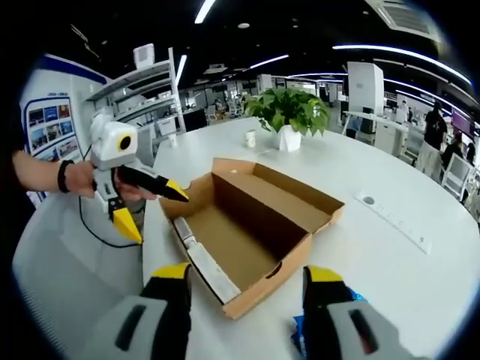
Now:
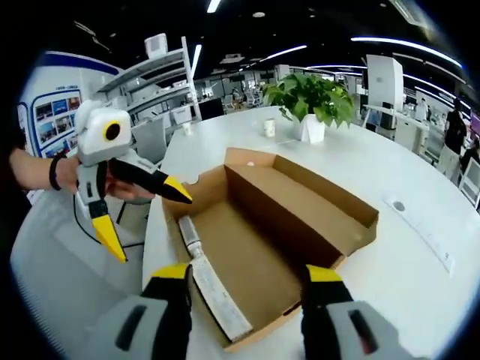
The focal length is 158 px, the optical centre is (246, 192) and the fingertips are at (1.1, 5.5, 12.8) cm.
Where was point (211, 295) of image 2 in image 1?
[208, 273]
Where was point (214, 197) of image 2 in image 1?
[204, 200]
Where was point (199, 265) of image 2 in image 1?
[195, 251]
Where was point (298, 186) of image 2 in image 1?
[275, 188]
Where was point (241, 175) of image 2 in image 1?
[226, 181]
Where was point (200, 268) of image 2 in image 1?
[196, 253]
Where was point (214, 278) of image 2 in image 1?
[209, 259]
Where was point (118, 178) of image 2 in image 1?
[125, 182]
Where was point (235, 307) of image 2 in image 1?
[228, 279]
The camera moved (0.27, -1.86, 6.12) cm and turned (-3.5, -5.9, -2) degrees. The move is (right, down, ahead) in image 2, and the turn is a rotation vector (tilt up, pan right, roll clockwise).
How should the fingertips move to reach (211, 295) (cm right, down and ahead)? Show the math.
In image 1: (208, 273)
Lens distortion: too large to triangulate
Depth by eye ≈ 14.7 cm
Right of the camera ≈ -3.9 cm
Down from the camera ≈ 11.6 cm
From the fingertips = (right, down, depth) − fingertips = (-3.9, 11.6, 14.7) − (1.1, 5.5, 12.8) = (-5.0, 6.1, 1.9) cm
Between the fingers? no
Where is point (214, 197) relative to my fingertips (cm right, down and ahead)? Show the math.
In image 1: (204, 200)
Lens distortion: small
With the camera's turn undone = (204, 200) rotated by (3.5, 5.9, 2) degrees = (221, 189)
Shift in y = 189 − 197 = -8 px, too small to triangulate
Depth by eye ≈ 36.1 cm
Right of the camera = (x − centre x) × depth ÷ focal length = (214 − 246) × 36.1 ÷ 158 = -7.3 cm
Down from the camera = (y − centre y) × depth ÷ focal length = (197 − 192) × 36.1 ÷ 158 = 1.1 cm
From the fingertips = (right, down, depth) − fingertips = (-7.3, 1.1, 36.1) − (1.1, 5.5, 12.8) = (-8.4, -4.4, 23.3) cm
Between the fingers? no
